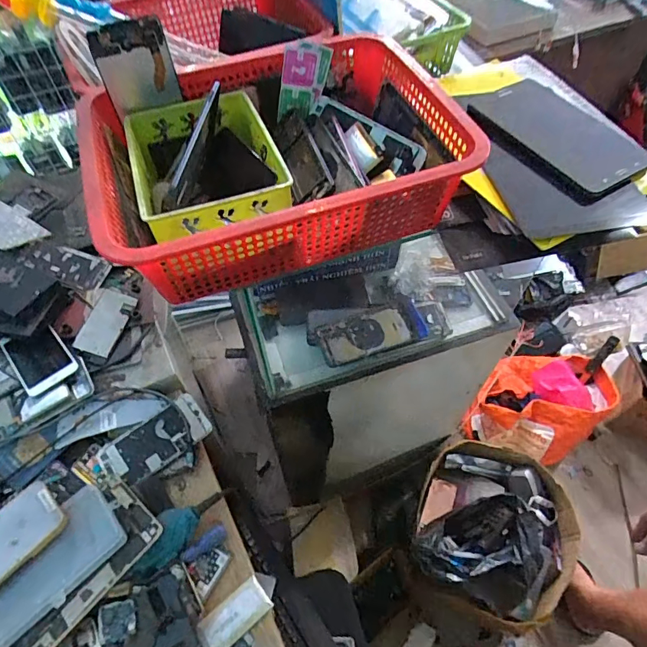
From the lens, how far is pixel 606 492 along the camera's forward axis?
1.308 metres

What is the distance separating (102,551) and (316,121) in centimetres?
55.0

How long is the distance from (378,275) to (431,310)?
0.113 meters

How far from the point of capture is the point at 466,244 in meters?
0.453

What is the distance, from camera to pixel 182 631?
0.527 m

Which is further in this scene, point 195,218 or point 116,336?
point 116,336

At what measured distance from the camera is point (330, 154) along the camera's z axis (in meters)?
0.468

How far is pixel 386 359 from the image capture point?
28.29 inches

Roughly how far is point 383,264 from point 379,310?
113 mm

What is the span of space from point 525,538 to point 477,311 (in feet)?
1.840

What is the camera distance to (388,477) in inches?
47.66

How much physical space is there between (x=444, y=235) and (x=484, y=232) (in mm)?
41

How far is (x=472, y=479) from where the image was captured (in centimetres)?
117.6

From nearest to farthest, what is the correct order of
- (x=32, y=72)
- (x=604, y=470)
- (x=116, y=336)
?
(x=116, y=336)
(x=32, y=72)
(x=604, y=470)

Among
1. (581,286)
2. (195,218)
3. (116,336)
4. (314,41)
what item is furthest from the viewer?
(581,286)

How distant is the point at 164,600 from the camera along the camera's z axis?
0.542m

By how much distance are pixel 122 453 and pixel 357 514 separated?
765mm

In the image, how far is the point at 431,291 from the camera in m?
0.785

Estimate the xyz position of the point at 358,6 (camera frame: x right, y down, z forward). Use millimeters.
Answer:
(45, -404, 579)

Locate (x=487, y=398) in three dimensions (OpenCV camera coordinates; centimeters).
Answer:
(45.7, 20.8, 126.7)

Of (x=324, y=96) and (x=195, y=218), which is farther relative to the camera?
(x=324, y=96)

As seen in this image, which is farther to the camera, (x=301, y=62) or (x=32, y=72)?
(x=32, y=72)

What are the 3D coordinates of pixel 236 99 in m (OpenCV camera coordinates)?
(-0.089, -0.230, 0.467)
